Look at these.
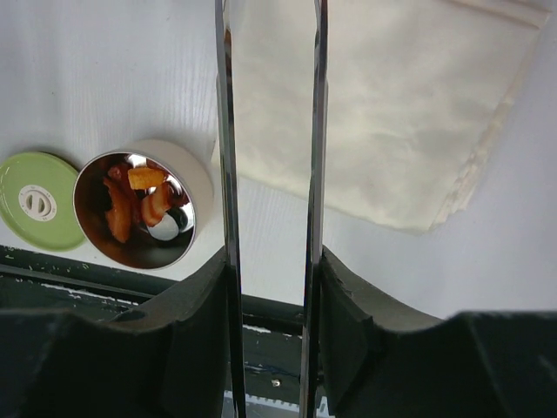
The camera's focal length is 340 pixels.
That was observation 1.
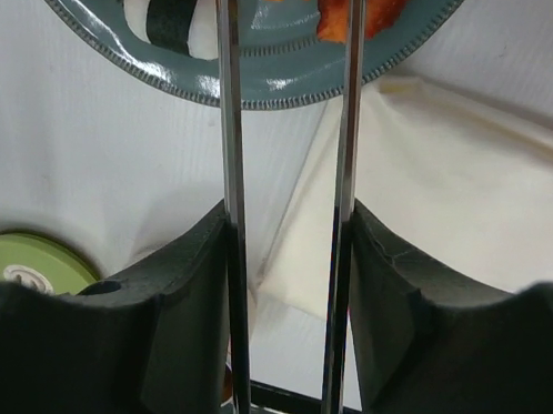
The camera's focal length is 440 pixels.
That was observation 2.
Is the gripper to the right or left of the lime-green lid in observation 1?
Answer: right
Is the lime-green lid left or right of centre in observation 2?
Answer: left
